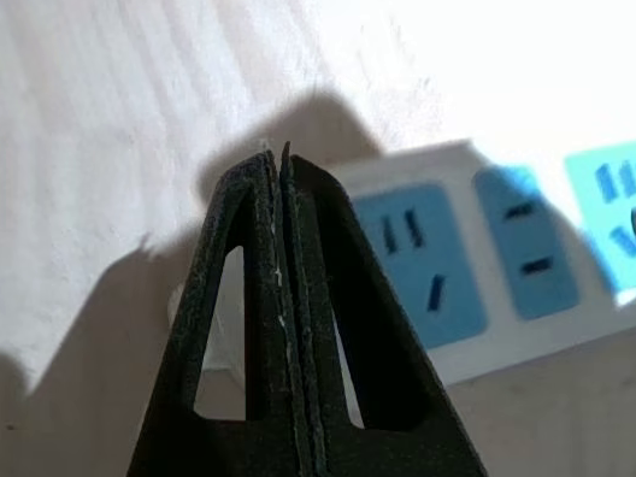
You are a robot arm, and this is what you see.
depth of the spot at pixel x=153, y=265
(in mm) Tell me briefly.
Answer:
Around 184 mm.
For the spot at pixel x=165, y=296 and the spot at pixel x=275, y=53, whose distance to the camera is larger? Tell me briefly.
Answer:
The more distant is the spot at pixel x=275, y=53.
Distance of the spot at pixel x=112, y=381 from the lens, in mm? Tell me briefly.
Answer:
Approximately 177 mm.
